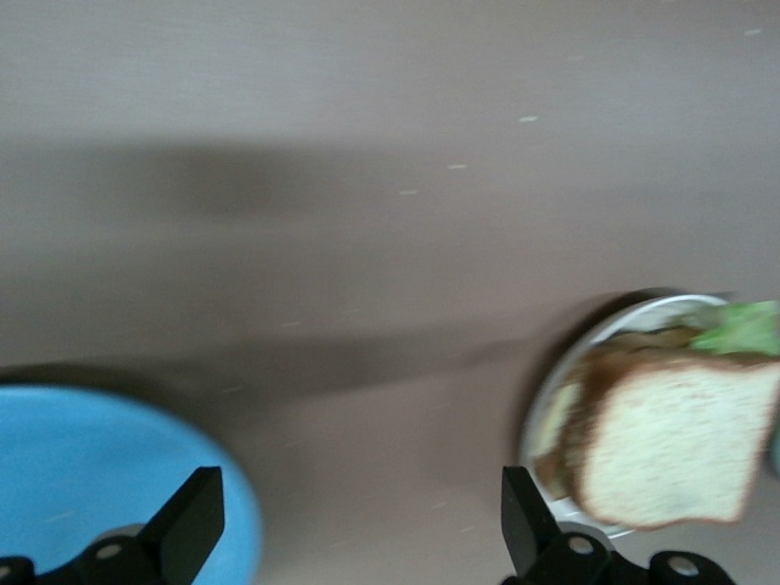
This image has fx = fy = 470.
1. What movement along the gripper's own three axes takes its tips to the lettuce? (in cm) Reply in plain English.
23.5 cm to the right, 3.1 cm up and 14.4 cm forward to get there.
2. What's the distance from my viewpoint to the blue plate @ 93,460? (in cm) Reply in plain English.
It's about 22.6 cm away.
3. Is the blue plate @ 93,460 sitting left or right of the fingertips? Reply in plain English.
Left, no doubt.
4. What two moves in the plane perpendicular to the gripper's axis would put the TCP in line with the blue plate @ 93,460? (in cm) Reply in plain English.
The in-plane displacement from the gripper axis to the blue plate @ 93,460 amounts to 13.5 cm to the left and 2.2 cm down.
